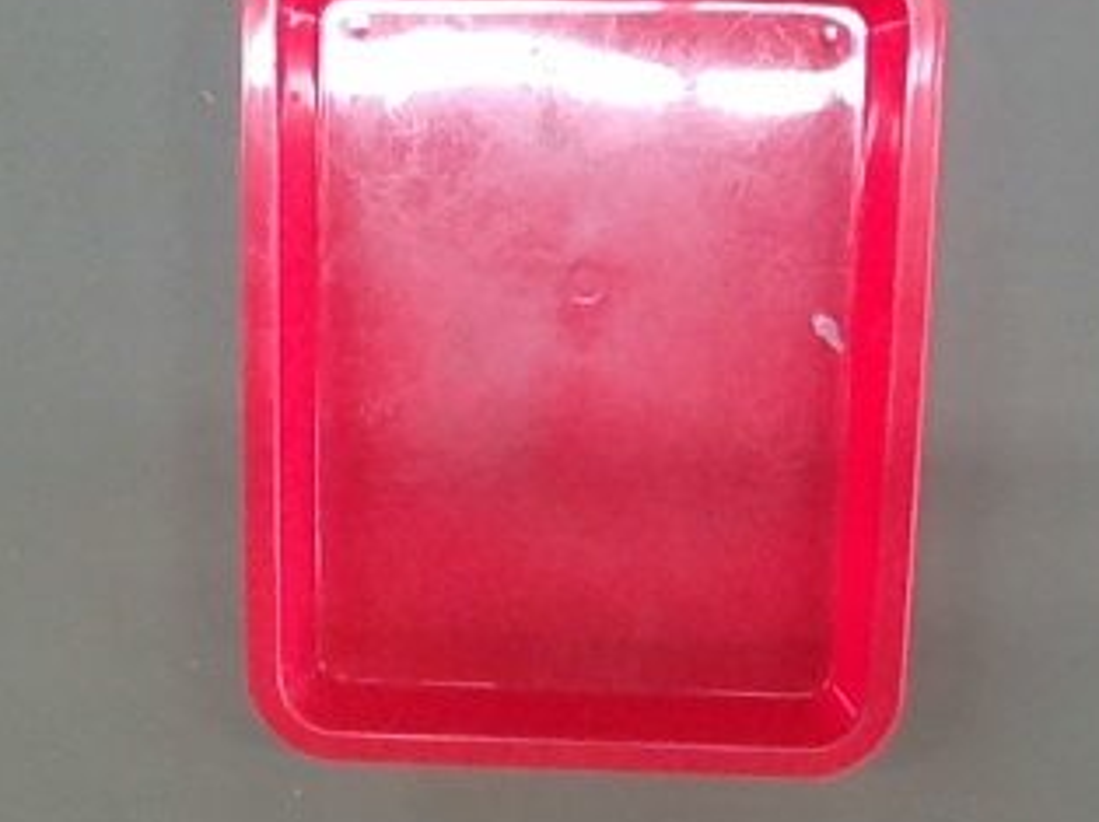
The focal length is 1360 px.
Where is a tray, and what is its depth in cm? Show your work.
Position in the image: (589, 180)
Endpoints: (245, 336), (920, 352)
Apparent span = sqrt((920 - 245)^2 + (352 - 336)^2) = 675 px
Actual span ≈ 26.3 cm
Depth = focal length * actual span / apparent span = 1360 * 26.3 / 675 = 53.0 cm
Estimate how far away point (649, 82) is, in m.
0.539
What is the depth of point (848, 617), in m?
0.558
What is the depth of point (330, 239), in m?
0.550
